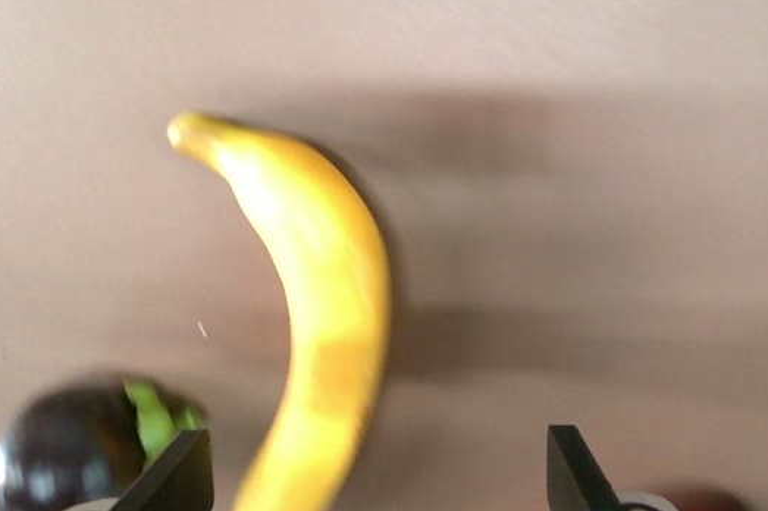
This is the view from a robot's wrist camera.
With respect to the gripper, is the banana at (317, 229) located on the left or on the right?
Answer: The banana at (317, 229)? left.
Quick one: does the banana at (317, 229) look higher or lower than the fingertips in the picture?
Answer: The banana at (317, 229) is higher in the picture.
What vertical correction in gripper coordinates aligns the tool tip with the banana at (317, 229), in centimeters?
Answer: It's 5.8 cm up.
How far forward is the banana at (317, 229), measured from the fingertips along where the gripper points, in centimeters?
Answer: 3.8 cm.
